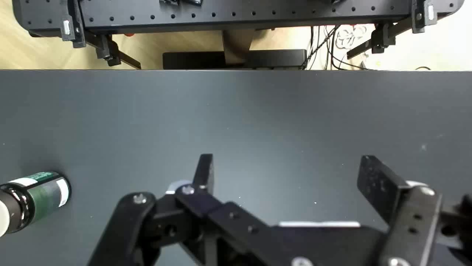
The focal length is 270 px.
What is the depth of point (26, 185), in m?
0.361
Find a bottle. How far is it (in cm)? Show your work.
Pixel: (35, 194)
Opposite edges: (23, 177), (37, 219)
Size in the image = √((37 − 23)² + (219 − 177)²) = 44 px
Actual size ≈ 6.3 cm
Depth = focal length × actual size / size in the image = 270 × 6.3 / 44 = 38.7 cm
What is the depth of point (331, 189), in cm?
44.5
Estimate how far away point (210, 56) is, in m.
1.101
